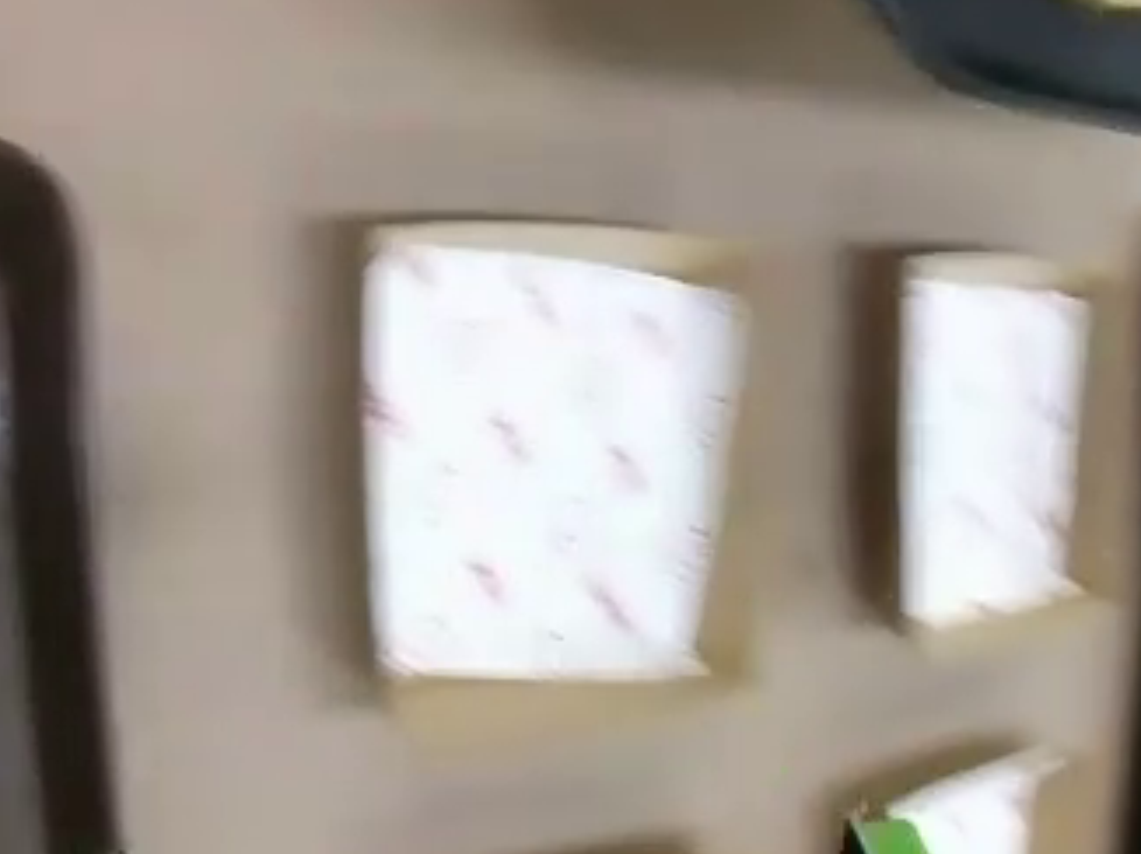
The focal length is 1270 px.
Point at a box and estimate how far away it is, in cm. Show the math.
Position in the image: (554, 365)
Opposite edges: (555, 224), (562, 728)
Span in the image = √((562 − 555)² + (728 − 224)²) = 504 px
True span ≈ 16.3 cm
Depth = focal length × true span / span in the image = 1270 × 16.3 / 504 = 41.1 cm
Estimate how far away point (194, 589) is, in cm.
34.7
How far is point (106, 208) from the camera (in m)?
0.325
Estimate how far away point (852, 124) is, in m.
0.457
